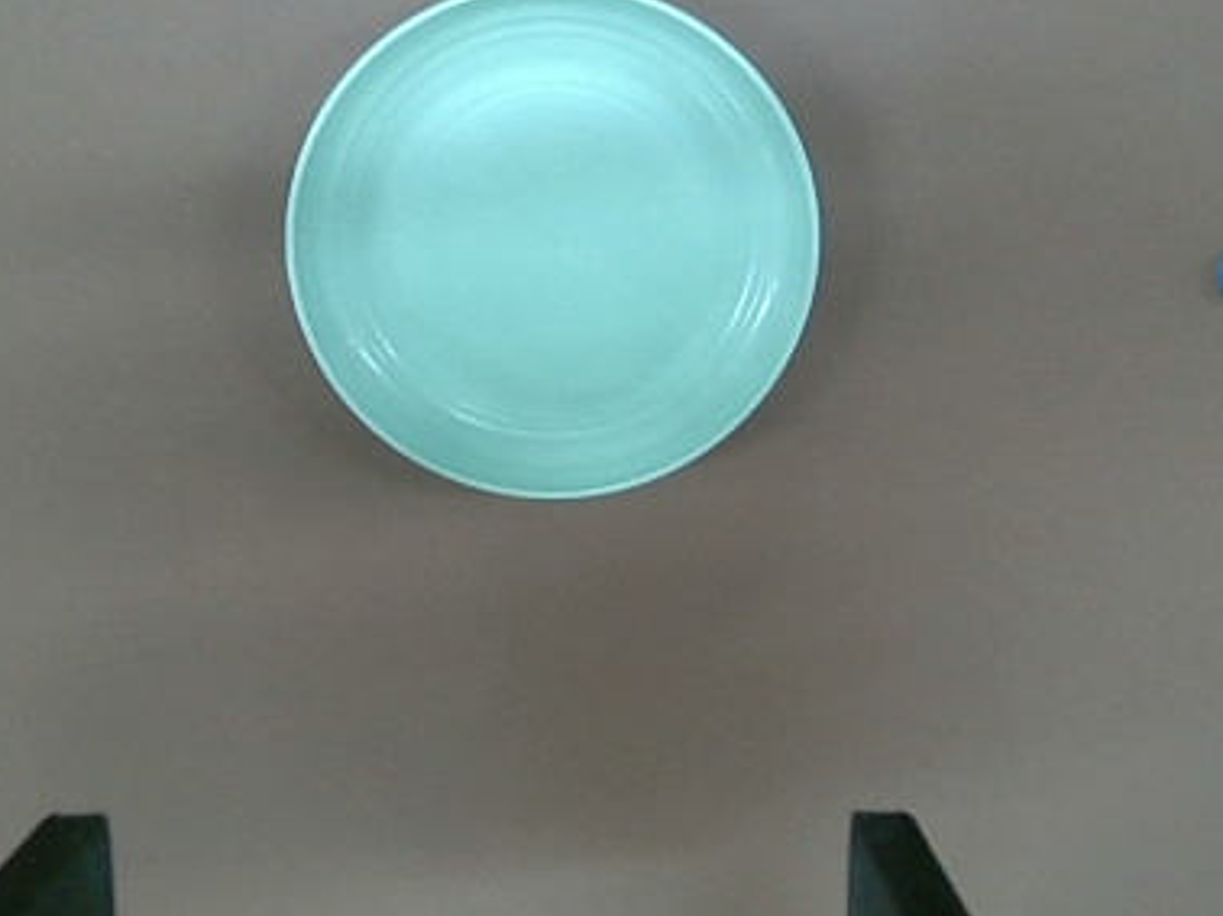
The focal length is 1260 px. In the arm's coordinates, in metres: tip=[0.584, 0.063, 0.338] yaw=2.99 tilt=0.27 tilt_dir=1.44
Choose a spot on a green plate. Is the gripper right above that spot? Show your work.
Green plate: pixel (558, 208)
Where the gripper would land: (527, 218)
Offset right in the picture: about 0.012 m
Offset up in the picture: about 0.003 m
Picture right, in the arm's axes = (cos(yaw), sin(yaw)) = (cos(2.99), sin(2.99)) = (-0.989, 0.151)
Picture up, in the arm's axes = (-sin(yaw), cos(yaw)) = (-0.151, -0.989)
Move = offset right * picture right + offset up * picture up = 0.012 * (-0.989, 0.151) + 0.003 * (-0.151, -0.989) = (-0.012, -0.001) m
Target = tip + move = (0.584, 0.063) + (-0.012, -0.001) = (0.572, 0.062) m
Length of the move = sqrt((-0.012)^2 + (-0.001)^2) = 0.012 m
Lined up (within 0.02 m)? 0.012 < 0.02, so yes
